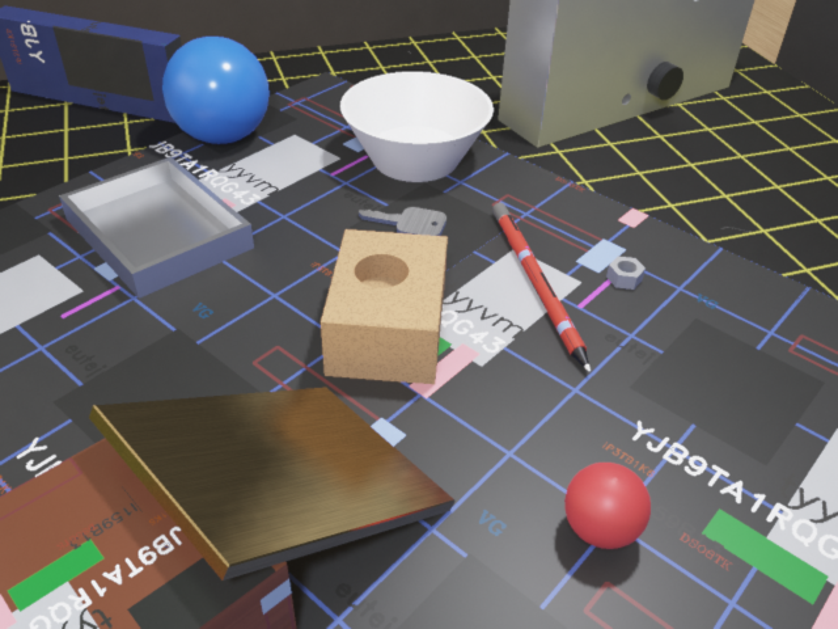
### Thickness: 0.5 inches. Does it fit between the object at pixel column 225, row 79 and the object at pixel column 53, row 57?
No.

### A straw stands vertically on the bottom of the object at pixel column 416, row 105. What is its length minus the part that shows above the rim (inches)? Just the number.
1.1

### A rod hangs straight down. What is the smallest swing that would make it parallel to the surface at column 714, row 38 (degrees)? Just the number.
0

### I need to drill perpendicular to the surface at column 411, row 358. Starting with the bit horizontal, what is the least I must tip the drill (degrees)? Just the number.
0

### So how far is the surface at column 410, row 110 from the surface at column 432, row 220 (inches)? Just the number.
4.2

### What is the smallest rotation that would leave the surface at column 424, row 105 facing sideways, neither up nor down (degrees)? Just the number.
27

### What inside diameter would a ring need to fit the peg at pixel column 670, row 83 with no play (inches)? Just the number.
0.9

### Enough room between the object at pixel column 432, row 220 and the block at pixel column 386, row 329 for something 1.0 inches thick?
Yes.

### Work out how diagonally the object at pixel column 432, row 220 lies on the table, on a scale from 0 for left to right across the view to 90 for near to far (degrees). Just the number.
15

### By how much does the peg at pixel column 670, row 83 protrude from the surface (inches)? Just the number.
0.4

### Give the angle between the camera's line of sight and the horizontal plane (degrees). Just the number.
41

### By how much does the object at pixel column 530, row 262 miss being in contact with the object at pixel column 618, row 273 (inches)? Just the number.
1.3

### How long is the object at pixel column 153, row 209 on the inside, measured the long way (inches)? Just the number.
3.2

